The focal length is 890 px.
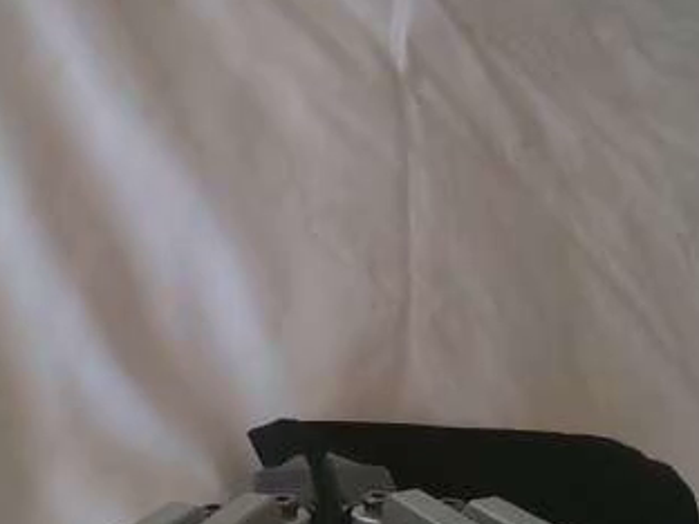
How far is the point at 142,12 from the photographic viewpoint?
0.374m

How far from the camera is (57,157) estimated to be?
29.1cm

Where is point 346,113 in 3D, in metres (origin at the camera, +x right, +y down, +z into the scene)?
(-0.002, -0.067, 0.400)

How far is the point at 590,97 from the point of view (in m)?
0.629

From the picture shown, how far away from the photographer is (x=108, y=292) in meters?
0.268

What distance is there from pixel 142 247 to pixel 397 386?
0.325ft

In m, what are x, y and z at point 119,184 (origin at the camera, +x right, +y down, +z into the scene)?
(-0.079, -0.026, 0.299)

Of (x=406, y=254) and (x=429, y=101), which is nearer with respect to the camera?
(x=406, y=254)

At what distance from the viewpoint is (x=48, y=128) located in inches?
11.72

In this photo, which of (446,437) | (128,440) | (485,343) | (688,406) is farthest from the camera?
(688,406)

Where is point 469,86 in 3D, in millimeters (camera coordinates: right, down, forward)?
(67, -99, 512)

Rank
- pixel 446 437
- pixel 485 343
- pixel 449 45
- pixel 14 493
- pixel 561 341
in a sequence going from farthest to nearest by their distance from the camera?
pixel 449 45 → pixel 561 341 → pixel 485 343 → pixel 446 437 → pixel 14 493

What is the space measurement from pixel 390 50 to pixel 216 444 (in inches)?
11.52

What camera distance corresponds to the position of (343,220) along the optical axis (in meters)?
0.345

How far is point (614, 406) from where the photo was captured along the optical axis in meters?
0.387

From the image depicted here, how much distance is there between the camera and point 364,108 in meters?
0.409

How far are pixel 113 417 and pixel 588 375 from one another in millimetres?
222

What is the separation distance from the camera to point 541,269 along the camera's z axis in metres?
0.411

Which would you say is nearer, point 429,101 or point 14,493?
point 14,493

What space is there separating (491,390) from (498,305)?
0.147ft

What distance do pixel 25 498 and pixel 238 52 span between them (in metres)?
0.241

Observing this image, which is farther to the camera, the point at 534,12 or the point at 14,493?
the point at 534,12

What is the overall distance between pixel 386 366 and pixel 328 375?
0.082 ft
